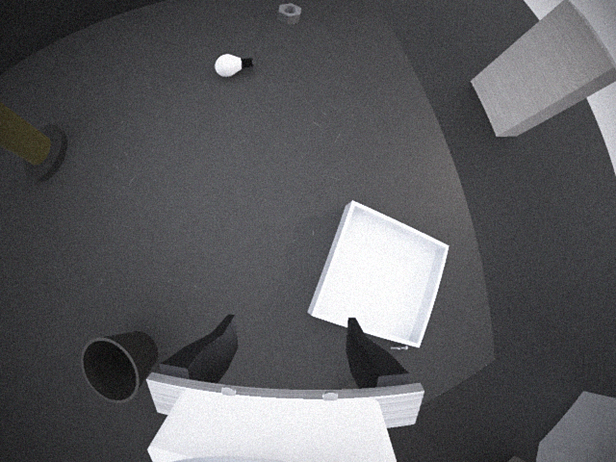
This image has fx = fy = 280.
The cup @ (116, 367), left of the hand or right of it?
left
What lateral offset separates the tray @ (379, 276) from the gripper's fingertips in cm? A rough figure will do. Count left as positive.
-10
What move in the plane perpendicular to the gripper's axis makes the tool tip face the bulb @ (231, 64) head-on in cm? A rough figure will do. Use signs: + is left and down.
(10, -26)
